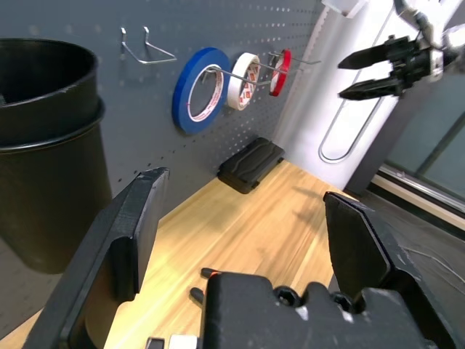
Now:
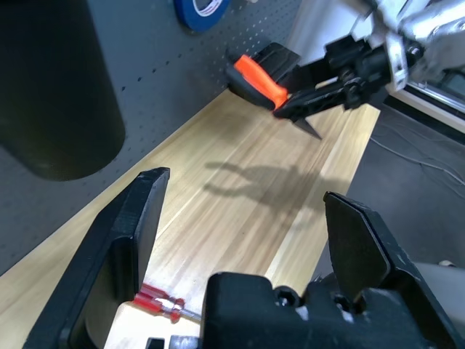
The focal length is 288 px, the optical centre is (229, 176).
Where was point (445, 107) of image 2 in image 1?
[424, 196]
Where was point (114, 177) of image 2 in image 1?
hidden
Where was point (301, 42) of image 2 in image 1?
[285, 138]
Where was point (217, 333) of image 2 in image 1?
on the gripper
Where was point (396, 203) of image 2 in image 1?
hidden
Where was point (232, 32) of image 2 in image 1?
[222, 131]
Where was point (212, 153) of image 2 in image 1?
[198, 239]
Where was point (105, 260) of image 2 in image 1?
on the gripper
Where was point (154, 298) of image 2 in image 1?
out of view
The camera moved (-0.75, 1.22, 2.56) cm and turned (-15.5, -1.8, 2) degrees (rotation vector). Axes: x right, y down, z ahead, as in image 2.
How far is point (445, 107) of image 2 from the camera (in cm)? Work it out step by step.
Match in image 1: (424, 196)
Lens distortion: small
With the camera's turn undone = (424, 196) rotated by (15.5, 1.8, -2) degrees = (441, 109)
Shift in x = 441 - 445 = -4 px, too small to triangulate
Depth by eye ≈ 179.8 cm
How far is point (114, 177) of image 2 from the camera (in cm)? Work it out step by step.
Match in image 1: hidden, so can't triangulate
Depth by eye ≈ 38.6 cm
